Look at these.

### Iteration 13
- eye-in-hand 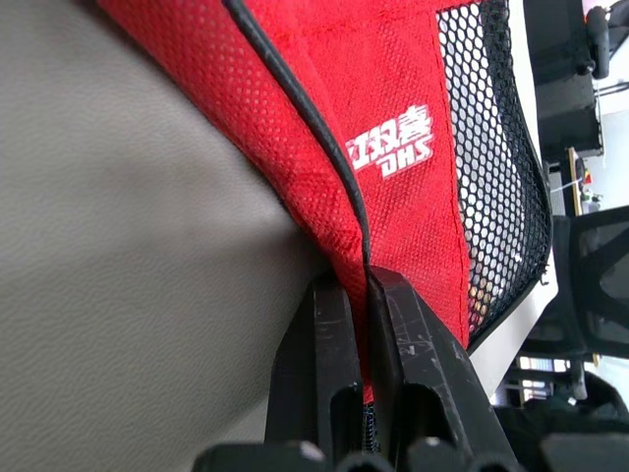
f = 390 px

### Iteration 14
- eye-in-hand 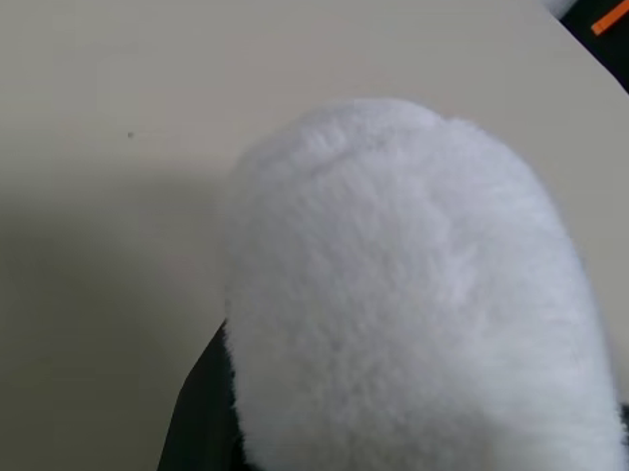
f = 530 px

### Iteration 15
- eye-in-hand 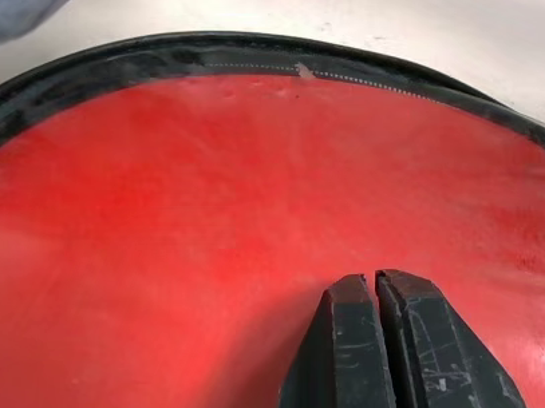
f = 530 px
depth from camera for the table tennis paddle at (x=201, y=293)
About 108 mm.

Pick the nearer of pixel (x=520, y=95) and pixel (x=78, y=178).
It's pixel (x=78, y=178).

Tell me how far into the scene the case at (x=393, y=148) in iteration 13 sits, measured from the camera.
Roughly 108 mm.

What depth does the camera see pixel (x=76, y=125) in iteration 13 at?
It's roughly 64 mm from the lens.

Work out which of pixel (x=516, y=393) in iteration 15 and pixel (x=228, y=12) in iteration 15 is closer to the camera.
Pixel (x=516, y=393) in iteration 15 is nearer.

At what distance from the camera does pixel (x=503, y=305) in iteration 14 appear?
About 69 mm from the camera.

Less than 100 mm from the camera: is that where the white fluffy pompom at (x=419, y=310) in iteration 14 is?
Yes.

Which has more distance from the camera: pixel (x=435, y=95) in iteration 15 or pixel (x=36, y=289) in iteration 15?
That would be pixel (x=435, y=95) in iteration 15.

